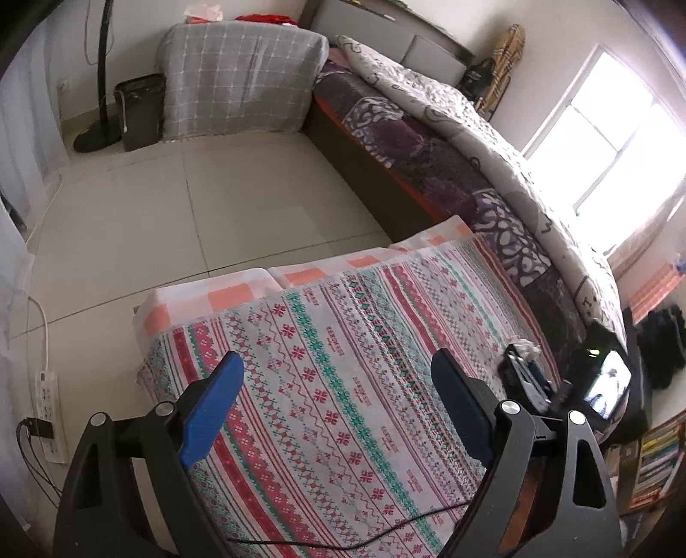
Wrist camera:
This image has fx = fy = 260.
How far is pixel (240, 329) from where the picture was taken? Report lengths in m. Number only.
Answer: 0.291
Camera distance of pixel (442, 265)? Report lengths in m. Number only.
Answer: 0.473
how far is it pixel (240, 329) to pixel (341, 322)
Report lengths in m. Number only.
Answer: 0.127
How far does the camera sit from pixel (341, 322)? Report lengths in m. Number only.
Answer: 0.339
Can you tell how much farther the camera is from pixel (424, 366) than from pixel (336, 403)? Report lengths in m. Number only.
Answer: 0.068
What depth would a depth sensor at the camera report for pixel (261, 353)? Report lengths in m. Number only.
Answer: 0.286
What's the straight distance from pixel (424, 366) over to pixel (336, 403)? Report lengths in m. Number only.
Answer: 0.144
